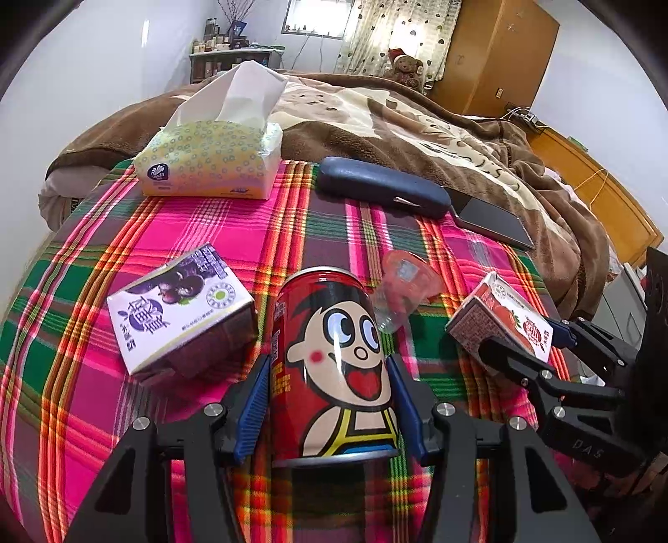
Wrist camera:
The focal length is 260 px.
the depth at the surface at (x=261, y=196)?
Roughly 0.213 meters.

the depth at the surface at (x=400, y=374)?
Roughly 0.094 meters.

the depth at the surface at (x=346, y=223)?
Roughly 0.219 meters.

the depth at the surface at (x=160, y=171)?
Roughly 0.171 meters.

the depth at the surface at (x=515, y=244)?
Roughly 0.276 meters.

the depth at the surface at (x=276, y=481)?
Roughly 0.097 meters.

